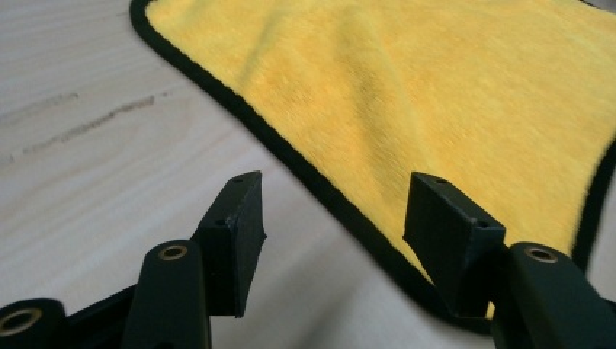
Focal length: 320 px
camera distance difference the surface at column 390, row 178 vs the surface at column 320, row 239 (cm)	2.5
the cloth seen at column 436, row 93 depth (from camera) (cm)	20.8
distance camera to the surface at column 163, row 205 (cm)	13.8
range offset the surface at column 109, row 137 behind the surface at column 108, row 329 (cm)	9.2
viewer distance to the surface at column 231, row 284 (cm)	6.9
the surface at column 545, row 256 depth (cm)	6.5
